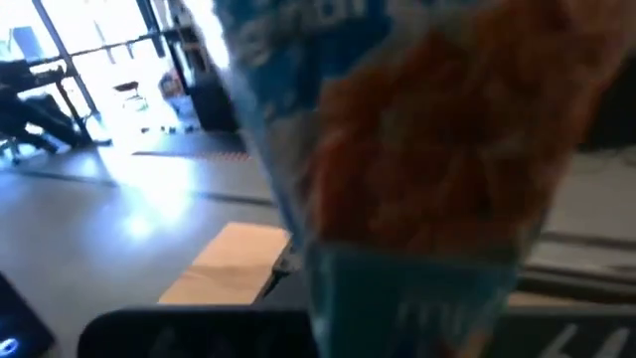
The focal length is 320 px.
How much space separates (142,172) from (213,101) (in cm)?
91.9

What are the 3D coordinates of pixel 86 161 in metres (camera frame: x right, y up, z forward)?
(-2.162, 0.190, 2.943)

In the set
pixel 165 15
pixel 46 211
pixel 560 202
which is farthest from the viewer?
pixel 165 15

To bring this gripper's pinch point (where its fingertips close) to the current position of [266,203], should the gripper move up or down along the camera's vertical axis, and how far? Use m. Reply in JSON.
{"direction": "down", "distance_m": 0.108}

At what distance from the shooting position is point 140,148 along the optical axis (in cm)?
303.9

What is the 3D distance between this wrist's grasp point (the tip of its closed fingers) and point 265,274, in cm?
23.2

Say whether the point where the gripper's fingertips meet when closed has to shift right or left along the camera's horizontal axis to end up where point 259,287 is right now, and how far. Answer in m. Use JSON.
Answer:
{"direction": "left", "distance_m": 0.069}

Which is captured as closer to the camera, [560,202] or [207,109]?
[560,202]

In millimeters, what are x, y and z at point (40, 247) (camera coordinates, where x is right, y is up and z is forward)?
(-1672, -387, 1895)

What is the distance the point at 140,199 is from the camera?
220.0 cm

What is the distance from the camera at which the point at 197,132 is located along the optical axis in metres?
3.173

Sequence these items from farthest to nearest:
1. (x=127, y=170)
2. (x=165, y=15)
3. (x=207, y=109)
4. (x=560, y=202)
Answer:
1. (x=165, y=15)
2. (x=207, y=109)
3. (x=127, y=170)
4. (x=560, y=202)

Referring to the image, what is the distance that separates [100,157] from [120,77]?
4.371 ft

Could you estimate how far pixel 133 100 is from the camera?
151.48 inches

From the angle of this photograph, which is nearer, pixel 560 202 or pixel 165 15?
pixel 560 202

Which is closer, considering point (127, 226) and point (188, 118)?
point (127, 226)

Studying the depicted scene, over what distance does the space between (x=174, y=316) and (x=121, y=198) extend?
2614 millimetres

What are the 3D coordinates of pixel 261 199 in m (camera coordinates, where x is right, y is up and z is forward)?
(-0.365, -0.106, 1.991)

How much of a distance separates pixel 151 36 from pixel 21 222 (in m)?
2.534

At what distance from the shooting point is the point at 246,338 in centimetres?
3.6

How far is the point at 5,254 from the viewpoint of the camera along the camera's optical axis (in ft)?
6.179

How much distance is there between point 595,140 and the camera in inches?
73.32

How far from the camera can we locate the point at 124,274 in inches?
62.66

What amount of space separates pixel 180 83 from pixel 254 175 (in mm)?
2118

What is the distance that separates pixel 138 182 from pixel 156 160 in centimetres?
36.3

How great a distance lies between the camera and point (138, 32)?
372.8 centimetres

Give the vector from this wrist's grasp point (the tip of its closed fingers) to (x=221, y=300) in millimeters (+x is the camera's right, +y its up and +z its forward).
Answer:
(-104, -93, 192)
